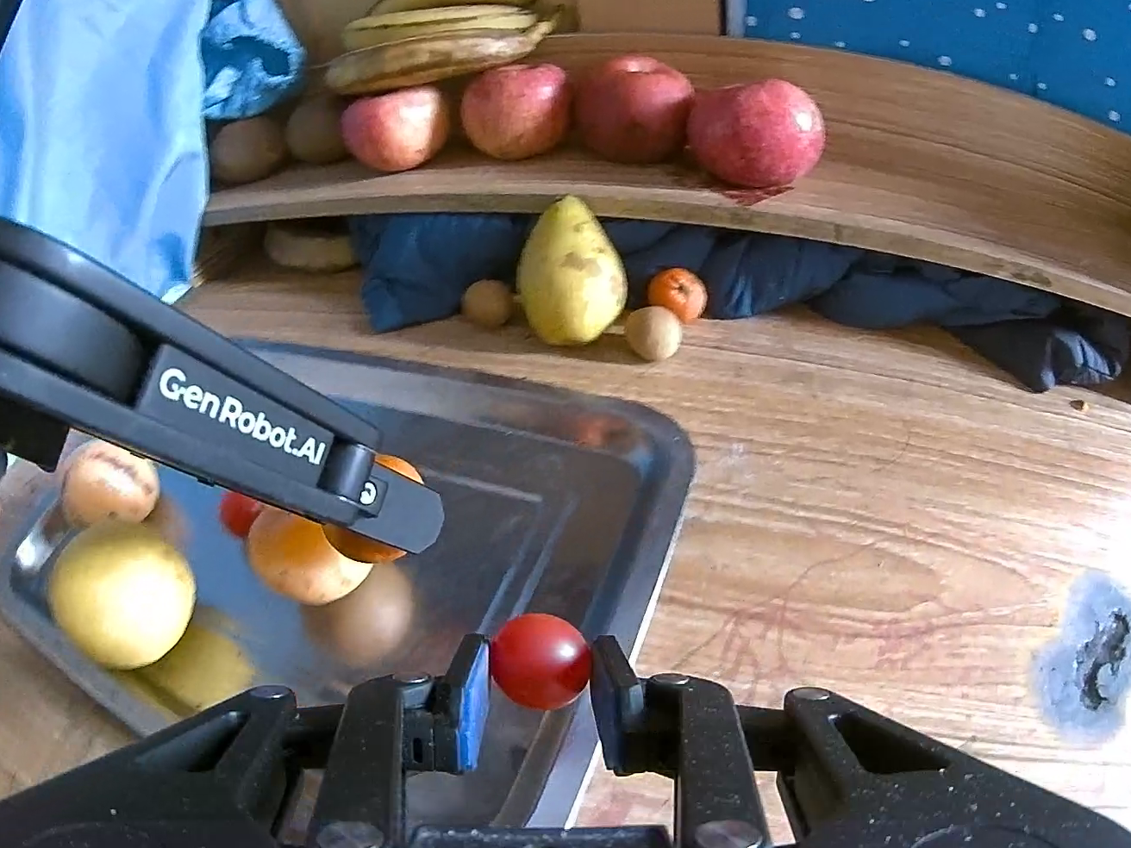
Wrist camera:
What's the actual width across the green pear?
Approximately 5.2 centimeters.
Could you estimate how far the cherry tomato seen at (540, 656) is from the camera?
Close to 13.4 centimeters.
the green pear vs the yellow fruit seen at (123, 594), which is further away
I think the green pear.
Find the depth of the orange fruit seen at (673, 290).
Its depth is about 30.9 centimeters.
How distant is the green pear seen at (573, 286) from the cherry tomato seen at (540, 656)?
approx 20.1 centimeters
